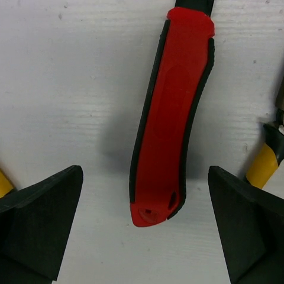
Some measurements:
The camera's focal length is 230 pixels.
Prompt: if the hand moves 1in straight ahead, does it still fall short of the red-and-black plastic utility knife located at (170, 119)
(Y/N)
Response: N

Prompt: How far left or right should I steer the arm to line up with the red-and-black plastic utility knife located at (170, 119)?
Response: Right by 15mm

